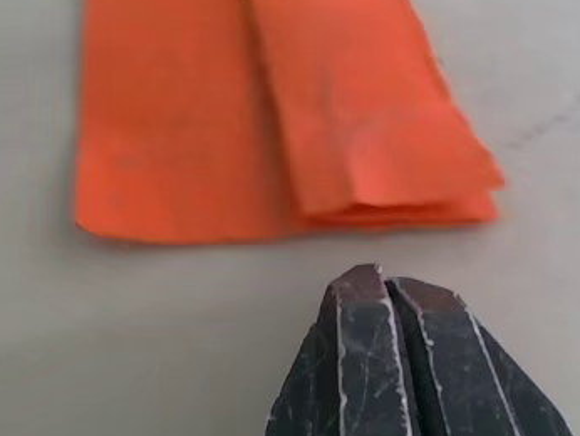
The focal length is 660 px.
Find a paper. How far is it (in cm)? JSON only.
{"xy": [258, 118], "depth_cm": 12.7}
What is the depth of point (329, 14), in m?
0.15
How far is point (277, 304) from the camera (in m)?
0.10
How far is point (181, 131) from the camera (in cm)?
12.2
